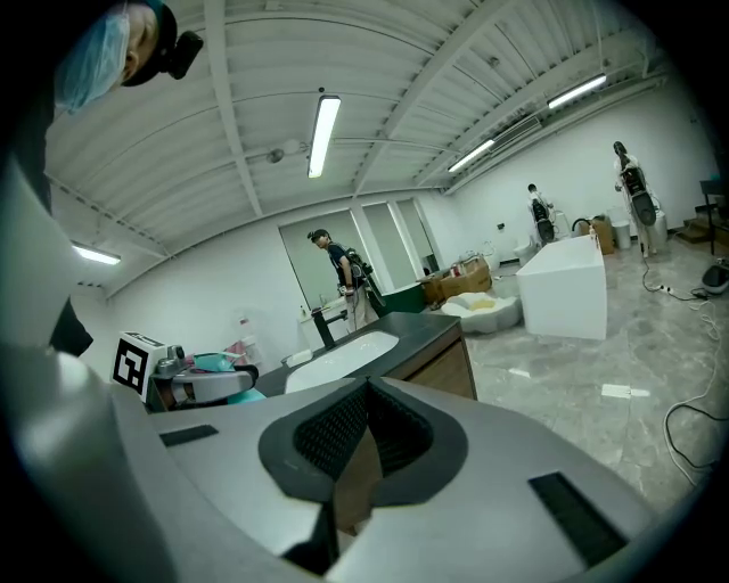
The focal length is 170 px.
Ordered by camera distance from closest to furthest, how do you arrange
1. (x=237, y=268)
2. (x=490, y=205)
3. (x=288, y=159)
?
(x=288, y=159) → (x=237, y=268) → (x=490, y=205)

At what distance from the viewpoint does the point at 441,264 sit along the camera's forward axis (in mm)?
4353

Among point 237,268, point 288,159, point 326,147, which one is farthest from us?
point 237,268

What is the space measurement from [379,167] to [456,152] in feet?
5.14

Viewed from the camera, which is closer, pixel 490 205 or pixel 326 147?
pixel 326 147

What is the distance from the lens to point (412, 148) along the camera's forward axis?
260.0cm

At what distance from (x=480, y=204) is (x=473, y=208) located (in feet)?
0.84

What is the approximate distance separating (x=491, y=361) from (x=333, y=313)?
223.1cm

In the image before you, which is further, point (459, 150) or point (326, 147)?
point (459, 150)

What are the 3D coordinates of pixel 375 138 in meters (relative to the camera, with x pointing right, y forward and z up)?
(0.107, 1.881, 2.103)

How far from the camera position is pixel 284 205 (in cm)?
274.8

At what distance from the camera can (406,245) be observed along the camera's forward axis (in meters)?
4.00

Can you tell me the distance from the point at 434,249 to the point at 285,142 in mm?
4021

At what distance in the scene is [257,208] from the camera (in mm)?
2371

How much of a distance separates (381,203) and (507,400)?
4204mm

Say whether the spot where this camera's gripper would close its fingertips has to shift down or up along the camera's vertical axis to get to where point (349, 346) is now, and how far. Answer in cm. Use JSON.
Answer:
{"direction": "down", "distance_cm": 19.4}

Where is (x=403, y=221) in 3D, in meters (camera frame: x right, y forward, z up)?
(0.882, 3.952, 1.723)

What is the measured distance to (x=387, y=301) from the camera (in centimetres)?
293.7

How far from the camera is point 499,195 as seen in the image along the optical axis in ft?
11.12

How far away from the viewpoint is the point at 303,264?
3109 millimetres

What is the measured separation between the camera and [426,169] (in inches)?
134.34

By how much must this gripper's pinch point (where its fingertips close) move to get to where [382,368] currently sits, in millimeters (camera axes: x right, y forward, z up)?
(49, 358, -164)

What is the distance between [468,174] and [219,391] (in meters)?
5.62

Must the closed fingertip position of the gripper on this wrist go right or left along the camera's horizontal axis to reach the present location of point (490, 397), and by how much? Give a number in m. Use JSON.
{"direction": "right", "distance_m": 0.818}

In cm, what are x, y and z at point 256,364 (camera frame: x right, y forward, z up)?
(-172.1, 229.2, -113.2)

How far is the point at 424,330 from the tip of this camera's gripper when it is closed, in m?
0.54

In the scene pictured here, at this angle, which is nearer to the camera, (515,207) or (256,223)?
(256,223)
